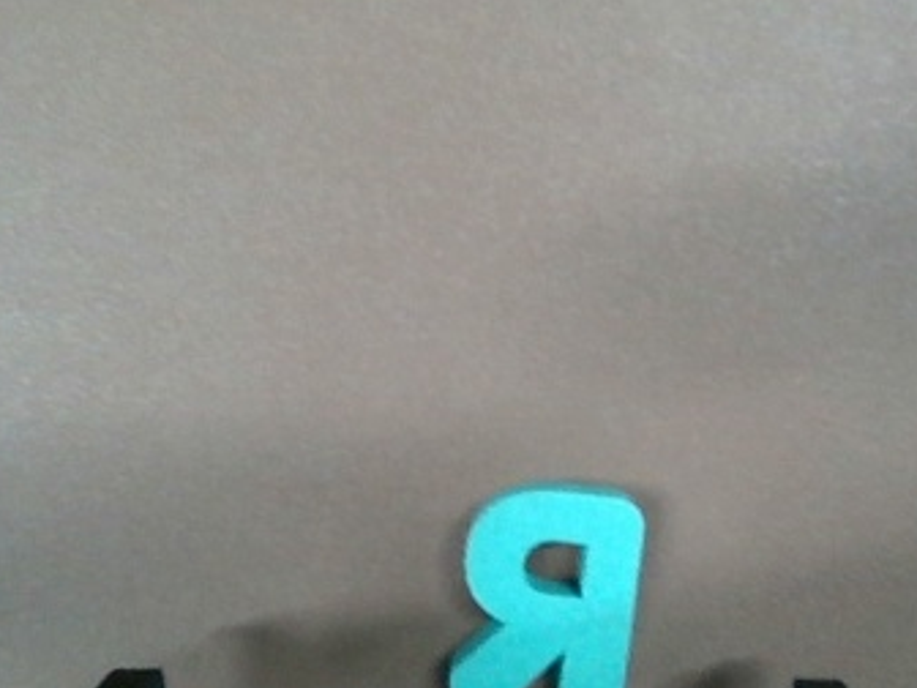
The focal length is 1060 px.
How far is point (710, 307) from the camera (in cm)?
15.9
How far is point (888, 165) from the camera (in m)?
0.159
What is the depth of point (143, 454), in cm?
15.8
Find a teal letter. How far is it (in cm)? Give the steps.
Position in the image: (552, 607)
Edge pixels: (537, 680), (562, 488)
Apparent size = sqrt((562 - 537)**2 + (680 - 488)**2) = 194 px
Actual size ~ 2.8 cm
Distance = focal length * actual size / apparent size = 1060 * 2.8 / 194 = 15.3 cm
